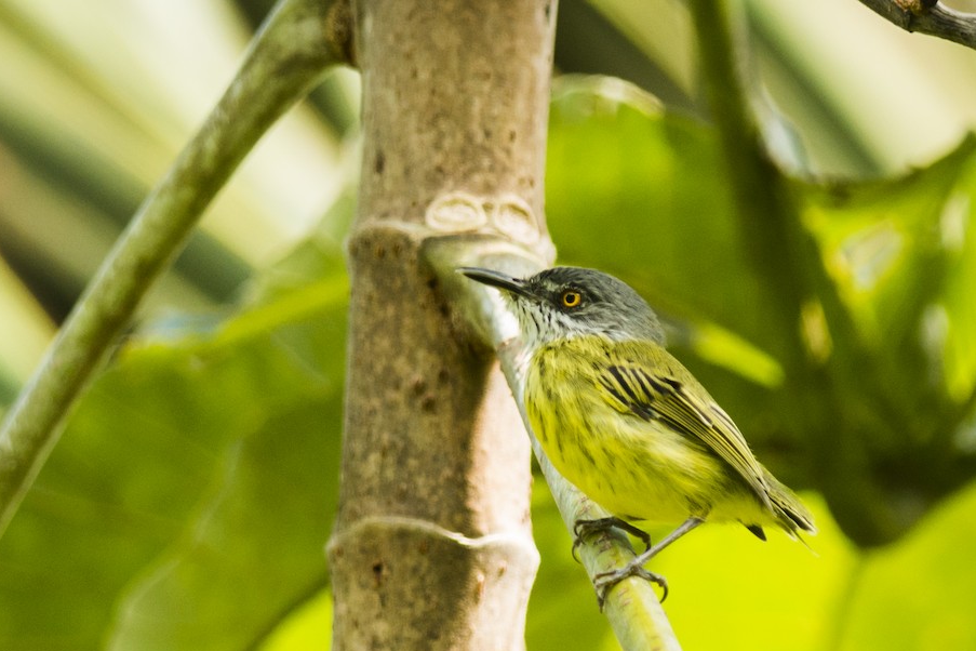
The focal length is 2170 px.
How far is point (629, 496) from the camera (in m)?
0.456
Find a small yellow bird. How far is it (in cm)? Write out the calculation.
Pixel: (632, 417)
Endpoints: (480, 267), (762, 540)
Size in the image = √((762 - 480)² + (540 - 267)²) = 392 px
Actual size ≈ 8.5 cm
Depth = focal length × actual size / size in the image = 2170 × 8.5 / 392 = 47.1 cm
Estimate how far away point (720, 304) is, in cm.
51.0
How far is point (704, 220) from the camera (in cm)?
50.2
